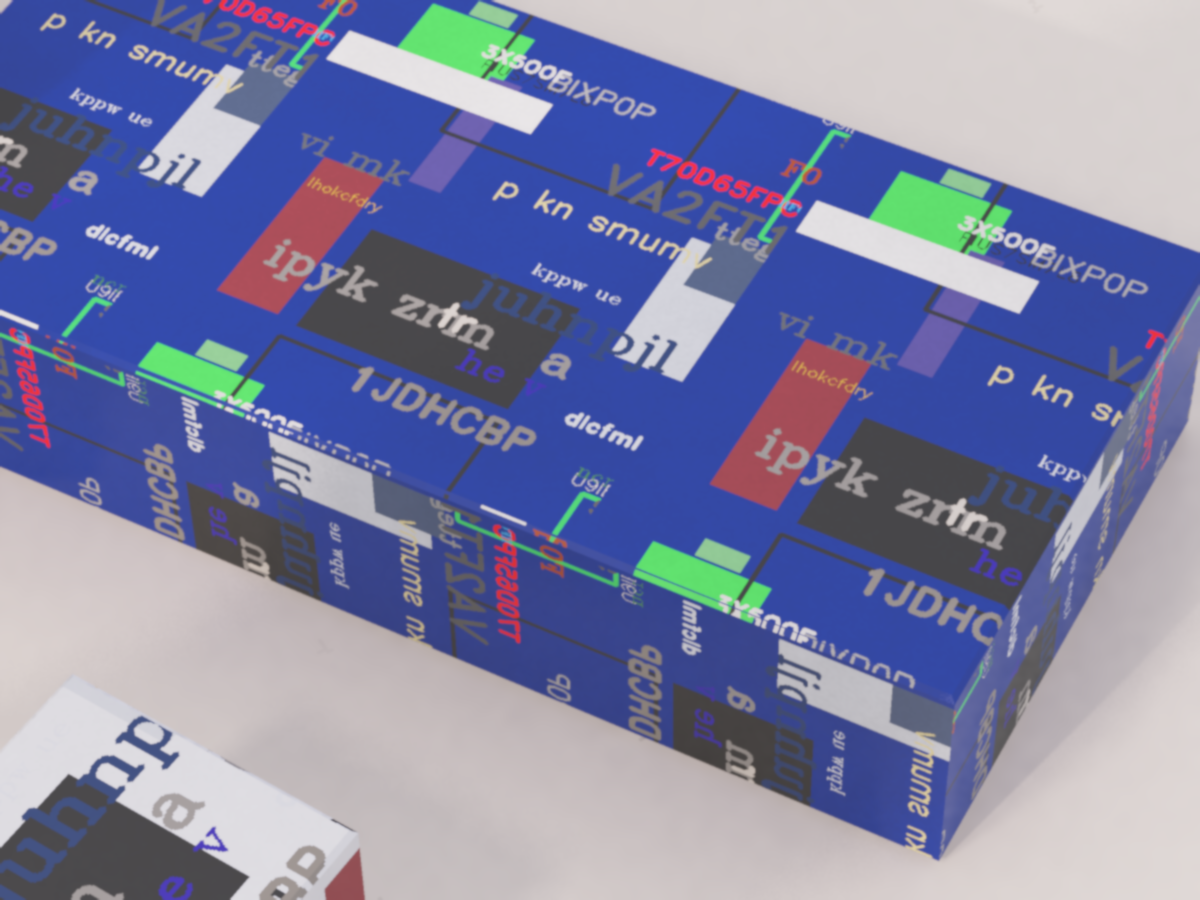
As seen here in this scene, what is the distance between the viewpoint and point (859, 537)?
0.51 metres

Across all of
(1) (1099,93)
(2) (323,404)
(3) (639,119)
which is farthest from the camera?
(1) (1099,93)

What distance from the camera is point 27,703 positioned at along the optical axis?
1.774 ft

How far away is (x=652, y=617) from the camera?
0.51 metres

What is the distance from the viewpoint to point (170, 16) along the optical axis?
580 mm

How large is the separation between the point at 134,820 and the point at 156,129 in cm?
12.8

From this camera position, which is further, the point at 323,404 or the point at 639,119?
the point at 639,119

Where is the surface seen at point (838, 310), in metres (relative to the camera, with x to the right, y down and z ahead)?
(0.034, -0.020, 0.538)

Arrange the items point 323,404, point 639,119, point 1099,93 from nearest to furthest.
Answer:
point 323,404, point 639,119, point 1099,93

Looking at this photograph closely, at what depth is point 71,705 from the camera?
491 mm

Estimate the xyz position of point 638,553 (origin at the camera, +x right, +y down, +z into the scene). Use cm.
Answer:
(0.5, 1.4, 50.9)

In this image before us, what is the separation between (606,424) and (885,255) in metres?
0.05

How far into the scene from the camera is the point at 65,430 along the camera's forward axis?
1.813 ft

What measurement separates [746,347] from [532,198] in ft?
0.14

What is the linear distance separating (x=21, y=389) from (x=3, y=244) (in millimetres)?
21

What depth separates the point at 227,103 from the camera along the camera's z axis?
56.7cm

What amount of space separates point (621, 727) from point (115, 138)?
0.387 ft

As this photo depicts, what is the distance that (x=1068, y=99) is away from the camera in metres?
0.62

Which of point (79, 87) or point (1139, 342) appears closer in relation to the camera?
point (1139, 342)

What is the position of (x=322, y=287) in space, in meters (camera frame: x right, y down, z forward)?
(-0.040, -0.023, 0.542)

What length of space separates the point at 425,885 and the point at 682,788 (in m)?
0.04

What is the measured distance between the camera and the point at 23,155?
560mm

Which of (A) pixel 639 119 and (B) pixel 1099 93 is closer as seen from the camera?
(A) pixel 639 119
